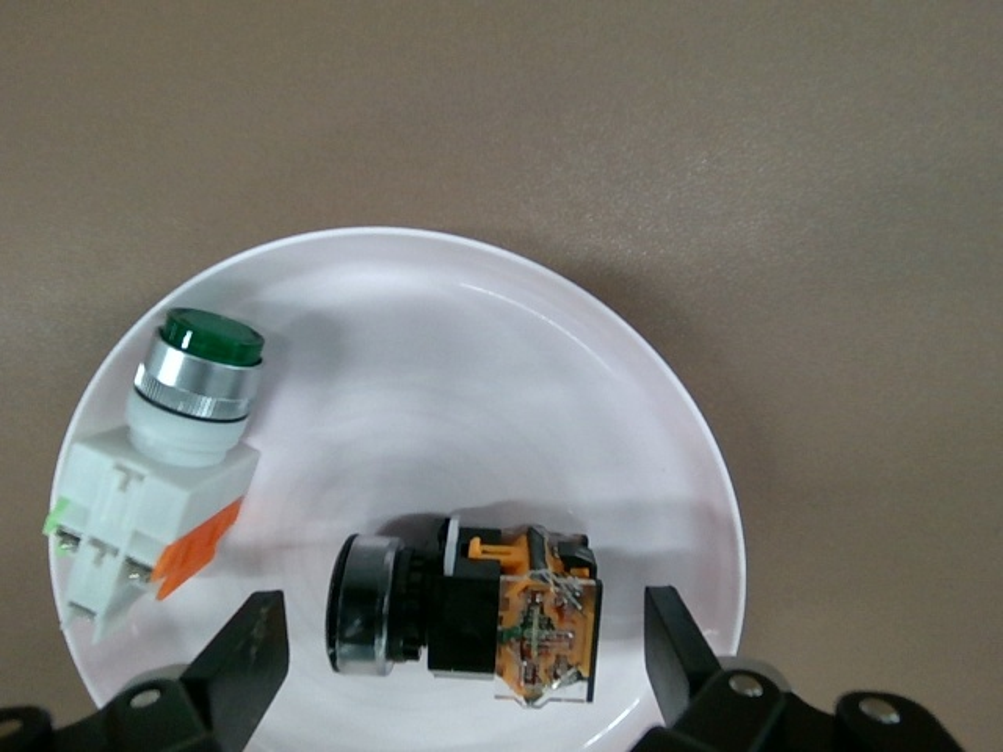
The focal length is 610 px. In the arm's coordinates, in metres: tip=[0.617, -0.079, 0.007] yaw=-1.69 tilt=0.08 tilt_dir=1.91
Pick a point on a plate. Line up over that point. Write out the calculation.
Plate: pixel (447, 379)
Where the gripper would land: (464, 599)
Gap right in the picture ≈ -0.005 m
Gap up in the picture ≈ 0.059 m
Picture right, in the arm's axes = (cos(yaw), sin(yaw)) = (cos(-1.69), sin(-1.69)) = (-0.119, -0.993)
Picture up, in the arm's axes = (-sin(yaw), cos(yaw)) = (0.993, -0.119)
Move = gap right × picture right + gap up × picture up = -0.005 × (-0.119, -0.993) + 0.059 × (0.993, -0.119) = (0.059, -0.002) m
Target = tip + move = (0.617, -0.079) + (0.059, -0.002) = (0.676, -0.081) m
Length of the move = √(0.059² + (-0.002)²) = 0.059 m
Lined up already (within 0.02 m)? 0.059 ≥ 0.02, so no
